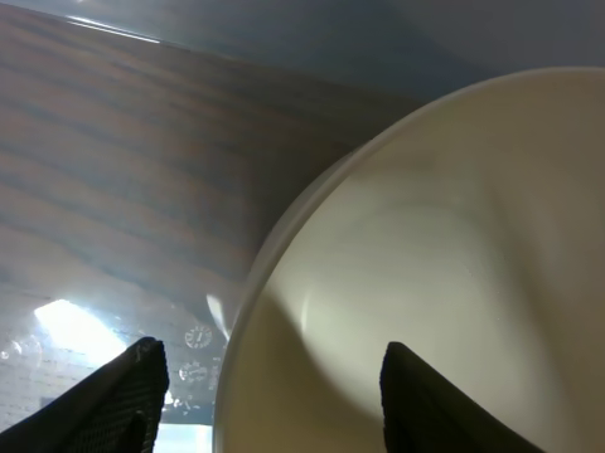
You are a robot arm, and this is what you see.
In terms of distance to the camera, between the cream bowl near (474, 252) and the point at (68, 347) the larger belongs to the cream bowl near (474, 252).
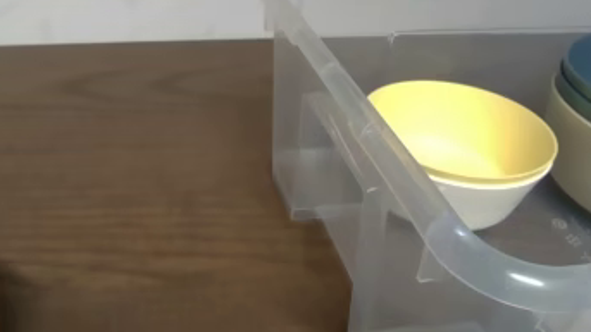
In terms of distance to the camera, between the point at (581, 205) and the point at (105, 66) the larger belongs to the point at (105, 66).
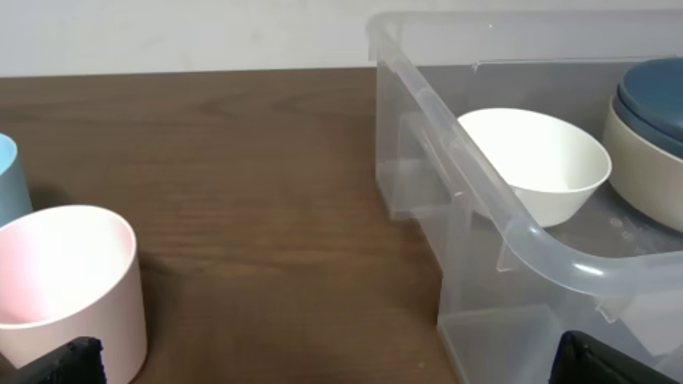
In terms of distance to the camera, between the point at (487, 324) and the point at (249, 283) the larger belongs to the point at (249, 283).
